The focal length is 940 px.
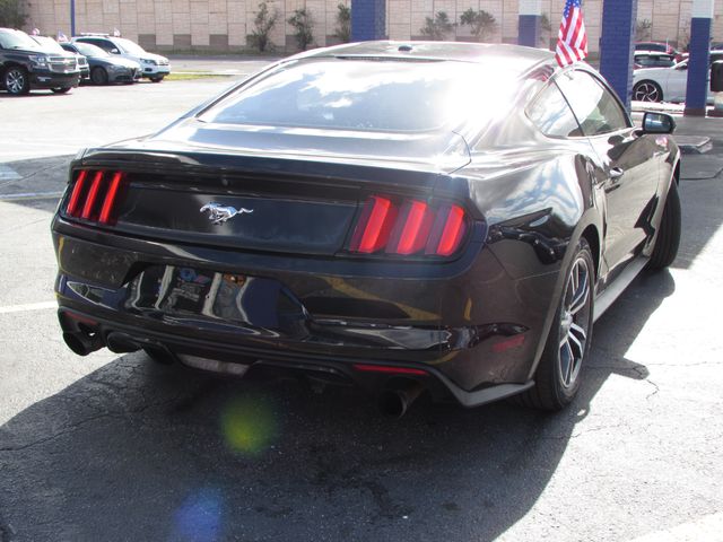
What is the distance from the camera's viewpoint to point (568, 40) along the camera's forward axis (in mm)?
8273

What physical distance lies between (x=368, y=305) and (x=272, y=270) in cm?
36

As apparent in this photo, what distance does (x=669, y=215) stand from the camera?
632 centimetres

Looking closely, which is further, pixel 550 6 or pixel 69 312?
pixel 550 6

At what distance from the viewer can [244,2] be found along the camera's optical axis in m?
64.1

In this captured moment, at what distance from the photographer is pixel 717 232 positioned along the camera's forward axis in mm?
7836

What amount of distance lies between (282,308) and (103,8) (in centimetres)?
6719

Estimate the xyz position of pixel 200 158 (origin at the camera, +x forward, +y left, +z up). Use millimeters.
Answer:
(3422, 589, 411)

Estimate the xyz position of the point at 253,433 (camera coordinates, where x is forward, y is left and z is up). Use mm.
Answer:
(3811, 440, -660)

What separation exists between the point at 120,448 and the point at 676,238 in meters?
4.22

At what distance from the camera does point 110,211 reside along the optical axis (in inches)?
143

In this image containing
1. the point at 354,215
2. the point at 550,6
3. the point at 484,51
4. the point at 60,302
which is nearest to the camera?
the point at 354,215

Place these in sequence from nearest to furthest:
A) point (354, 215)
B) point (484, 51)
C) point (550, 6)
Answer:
point (354, 215) < point (484, 51) < point (550, 6)

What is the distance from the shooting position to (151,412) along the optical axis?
4012mm

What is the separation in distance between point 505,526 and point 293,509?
28.3 inches

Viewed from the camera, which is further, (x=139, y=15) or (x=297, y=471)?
(x=139, y=15)

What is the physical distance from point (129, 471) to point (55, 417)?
0.65 m

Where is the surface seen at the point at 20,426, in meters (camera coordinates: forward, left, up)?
(3.86, 1.41, -0.64)

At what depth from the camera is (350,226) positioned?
3229 millimetres

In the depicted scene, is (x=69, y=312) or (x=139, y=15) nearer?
(x=69, y=312)

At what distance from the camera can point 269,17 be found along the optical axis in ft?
209

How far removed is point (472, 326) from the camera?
10.7 feet

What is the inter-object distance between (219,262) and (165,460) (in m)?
0.83
